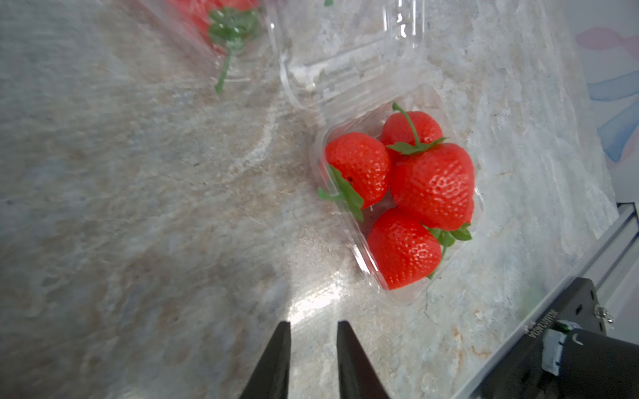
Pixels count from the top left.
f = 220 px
Ignore everything else; how wide is the red strawberry located at column 404, row 248?
approx. 3.3 centimeters
Give me the range from the camera to the red strawberry located at column 404, row 248.
approx. 11.9 centimeters
